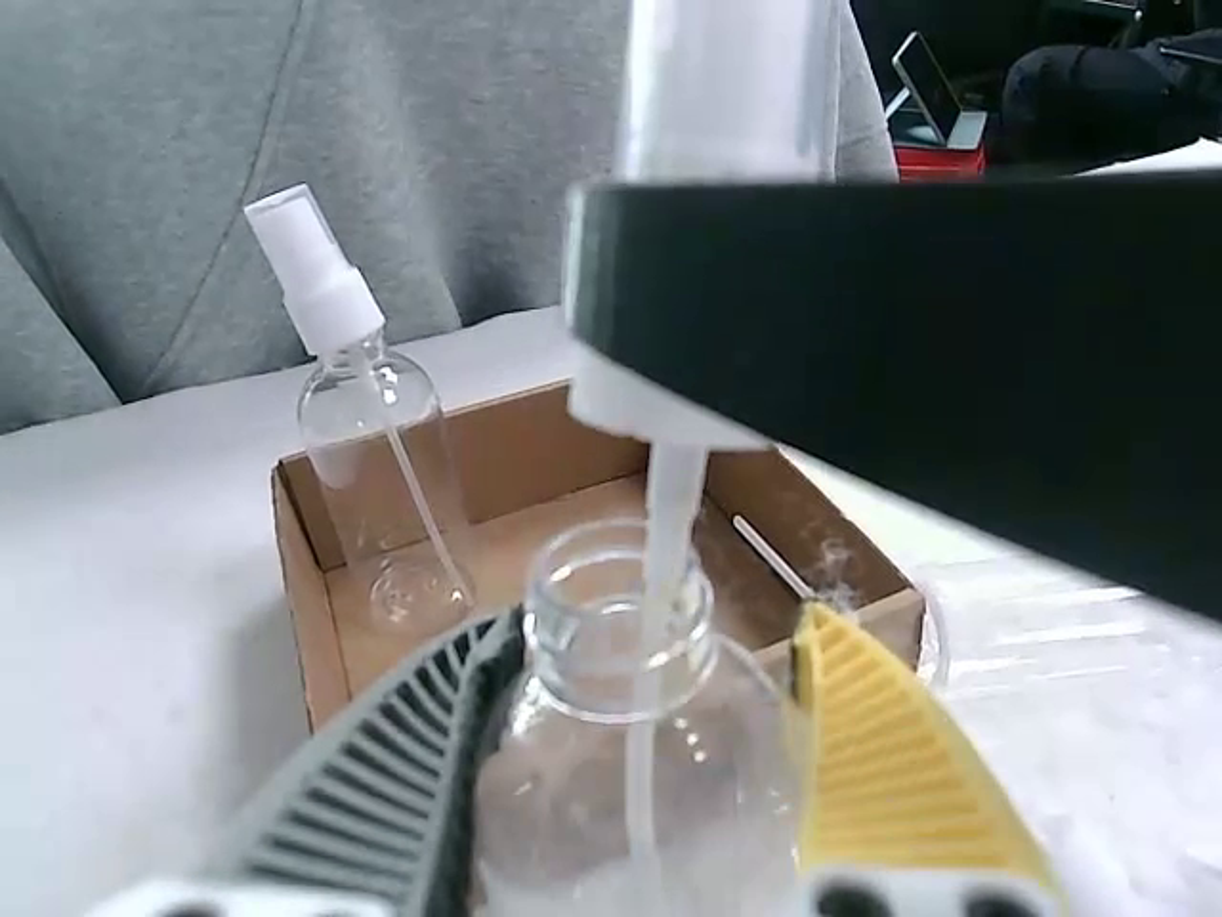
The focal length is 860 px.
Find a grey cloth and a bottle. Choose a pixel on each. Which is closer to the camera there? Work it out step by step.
Grey cloth: pixel (440, 123), depth ≈ 42.7 cm
Bottle: pixel (371, 419), depth ≈ 27.7 cm
Compare the depths: 27.7 < 42.7
Closer: bottle
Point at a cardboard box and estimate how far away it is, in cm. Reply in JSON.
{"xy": [541, 472], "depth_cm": 36.6}
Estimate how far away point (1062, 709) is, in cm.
24.9
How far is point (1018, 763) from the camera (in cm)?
23.8
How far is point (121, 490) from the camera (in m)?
0.408
